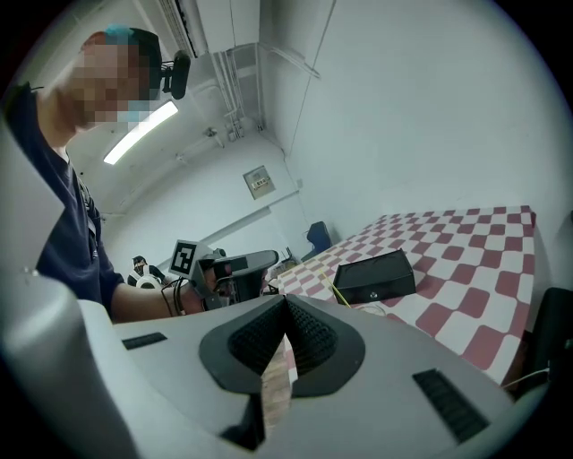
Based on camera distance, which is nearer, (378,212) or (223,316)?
(223,316)

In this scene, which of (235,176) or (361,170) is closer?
(361,170)

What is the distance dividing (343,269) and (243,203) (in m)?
2.386

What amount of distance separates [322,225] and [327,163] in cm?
95.5

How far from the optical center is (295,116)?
4.702 feet

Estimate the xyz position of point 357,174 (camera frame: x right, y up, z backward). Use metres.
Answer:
(0.637, 0.482, -1.081)

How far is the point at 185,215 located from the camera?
2.385 metres

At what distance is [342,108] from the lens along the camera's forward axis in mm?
791

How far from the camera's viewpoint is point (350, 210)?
1468mm

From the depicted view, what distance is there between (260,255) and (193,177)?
302.6cm

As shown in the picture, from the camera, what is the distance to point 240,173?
2.488 metres

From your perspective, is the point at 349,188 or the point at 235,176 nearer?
the point at 349,188

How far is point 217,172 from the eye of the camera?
2425 mm

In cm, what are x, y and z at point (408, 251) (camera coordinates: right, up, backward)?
(51.0, -9.6, -44.7)

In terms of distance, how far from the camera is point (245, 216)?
2545 mm

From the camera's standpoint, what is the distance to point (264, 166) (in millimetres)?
2541

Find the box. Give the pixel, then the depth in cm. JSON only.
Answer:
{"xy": [375, 276], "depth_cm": 35.4}

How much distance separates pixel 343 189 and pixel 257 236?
1820mm

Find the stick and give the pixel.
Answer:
[338, 293]
